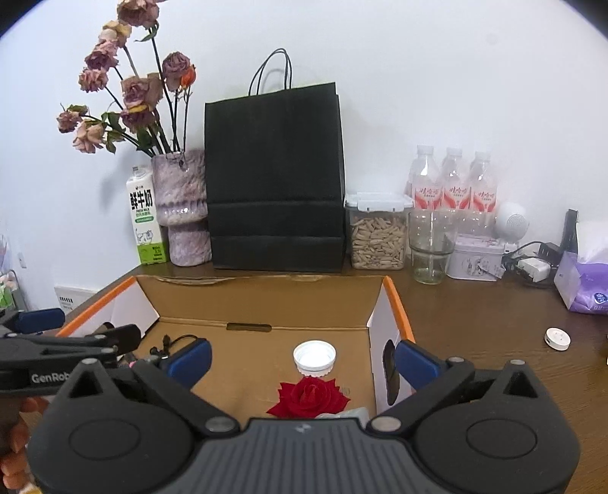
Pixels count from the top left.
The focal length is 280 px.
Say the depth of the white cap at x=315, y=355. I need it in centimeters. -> 27
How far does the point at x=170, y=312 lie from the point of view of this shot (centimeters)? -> 36
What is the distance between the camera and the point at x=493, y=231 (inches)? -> 19
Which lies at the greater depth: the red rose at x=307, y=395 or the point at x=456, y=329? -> point at x=456, y=329
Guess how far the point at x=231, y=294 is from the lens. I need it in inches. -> 13
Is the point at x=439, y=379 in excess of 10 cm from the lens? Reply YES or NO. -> NO
